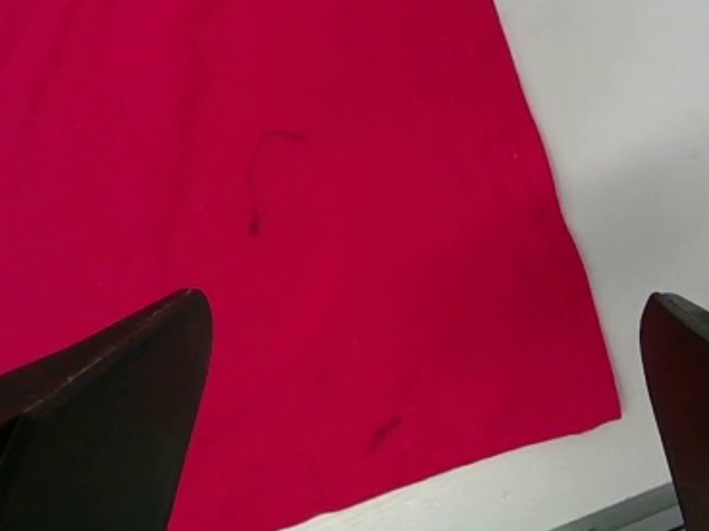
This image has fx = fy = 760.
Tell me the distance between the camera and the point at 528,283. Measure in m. About 0.354 m
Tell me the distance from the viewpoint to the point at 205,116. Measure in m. About 0.358 m
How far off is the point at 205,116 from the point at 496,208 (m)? About 0.143 m
